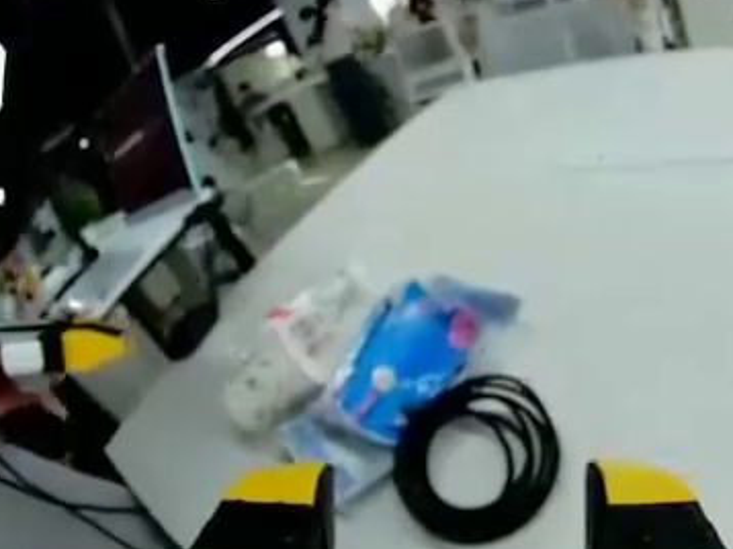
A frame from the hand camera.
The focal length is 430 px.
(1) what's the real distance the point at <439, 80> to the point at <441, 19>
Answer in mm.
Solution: About 453 mm, straight-line.
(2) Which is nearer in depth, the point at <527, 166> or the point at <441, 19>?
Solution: The point at <527, 166>, it seems.
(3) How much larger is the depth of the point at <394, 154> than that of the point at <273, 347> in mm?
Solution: 486 mm behind.
